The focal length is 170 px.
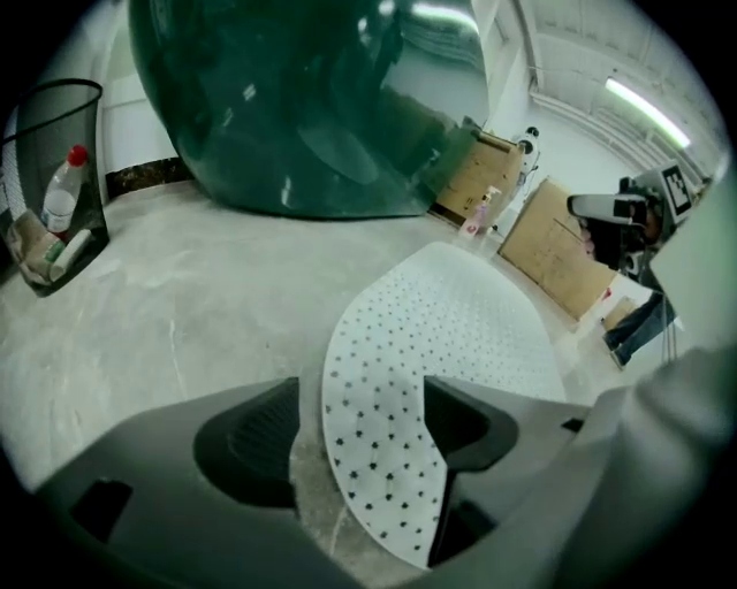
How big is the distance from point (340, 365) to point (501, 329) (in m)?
0.263

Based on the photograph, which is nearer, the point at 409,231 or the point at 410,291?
the point at 410,291

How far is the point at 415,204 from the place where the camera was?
0.569 meters

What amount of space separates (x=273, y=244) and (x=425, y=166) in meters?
0.458

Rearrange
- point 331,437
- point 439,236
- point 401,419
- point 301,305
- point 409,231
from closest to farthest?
1. point 331,437
2. point 401,419
3. point 301,305
4. point 409,231
5. point 439,236

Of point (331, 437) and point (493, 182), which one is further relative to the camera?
point (493, 182)

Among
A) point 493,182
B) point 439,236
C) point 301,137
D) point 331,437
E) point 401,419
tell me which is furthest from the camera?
point 493,182

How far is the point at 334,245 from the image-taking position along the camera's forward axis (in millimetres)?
284

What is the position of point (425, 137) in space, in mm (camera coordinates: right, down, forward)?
(134, -366, 312)

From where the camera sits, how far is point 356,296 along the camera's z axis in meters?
0.207

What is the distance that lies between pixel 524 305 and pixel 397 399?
17.37 inches

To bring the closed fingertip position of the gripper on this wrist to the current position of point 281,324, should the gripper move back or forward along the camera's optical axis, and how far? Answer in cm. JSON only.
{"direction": "forward", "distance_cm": 3.7}

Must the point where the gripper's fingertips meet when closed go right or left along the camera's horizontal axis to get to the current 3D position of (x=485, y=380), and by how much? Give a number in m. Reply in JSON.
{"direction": "right", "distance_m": 0.121}

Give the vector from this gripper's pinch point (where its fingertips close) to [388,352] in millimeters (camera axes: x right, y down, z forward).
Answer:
(11, -1, 41)

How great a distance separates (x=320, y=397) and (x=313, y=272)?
0.494 feet

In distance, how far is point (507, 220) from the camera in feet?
6.580

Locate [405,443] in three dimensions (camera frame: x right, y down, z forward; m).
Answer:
(0.027, 0.104, 0.097)

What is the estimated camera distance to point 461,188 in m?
0.752

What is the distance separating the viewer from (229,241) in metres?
0.211

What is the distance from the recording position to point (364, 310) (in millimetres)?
182

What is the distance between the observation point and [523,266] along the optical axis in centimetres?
68.2

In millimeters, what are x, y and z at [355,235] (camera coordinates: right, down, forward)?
(-25, -120, 342)

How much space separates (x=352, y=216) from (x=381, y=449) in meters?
0.429

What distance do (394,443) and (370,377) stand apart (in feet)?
0.168

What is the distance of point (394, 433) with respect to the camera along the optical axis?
3.99 inches

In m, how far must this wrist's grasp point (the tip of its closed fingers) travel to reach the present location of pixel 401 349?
0.054

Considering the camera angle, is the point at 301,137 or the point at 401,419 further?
the point at 301,137
